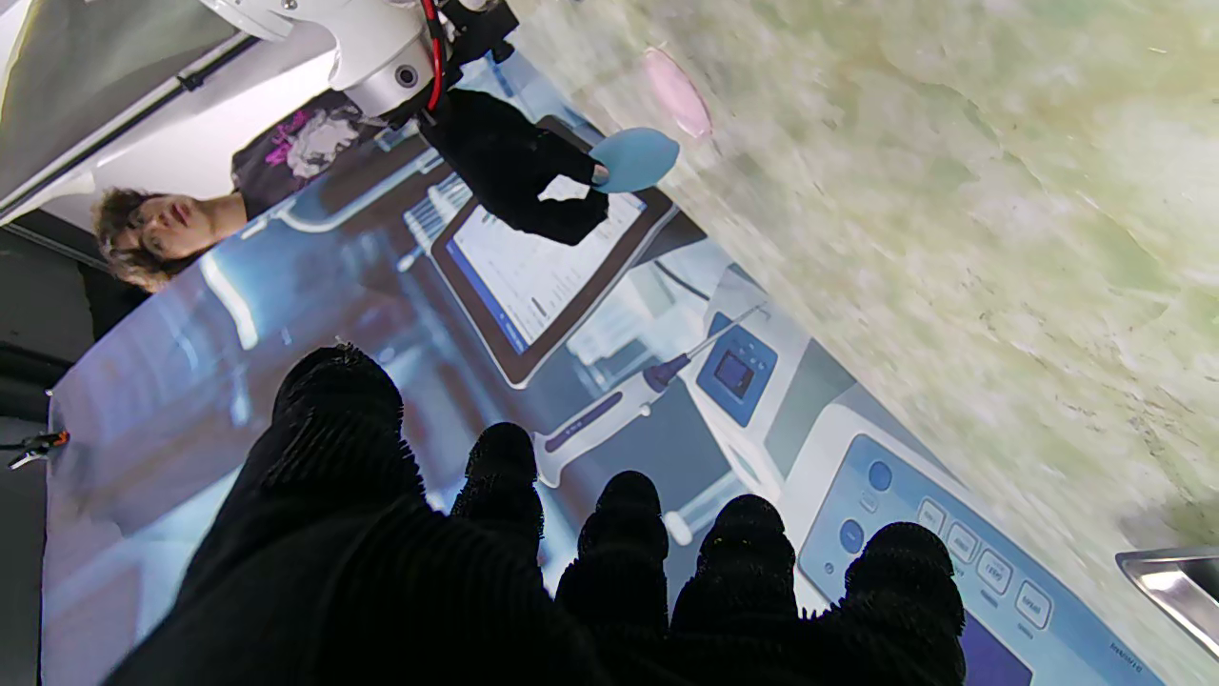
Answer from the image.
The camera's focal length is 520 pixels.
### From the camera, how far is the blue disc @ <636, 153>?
Roughly 39.8 centimeters from the viewpoint.

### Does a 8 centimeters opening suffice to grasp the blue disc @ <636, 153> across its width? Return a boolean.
True

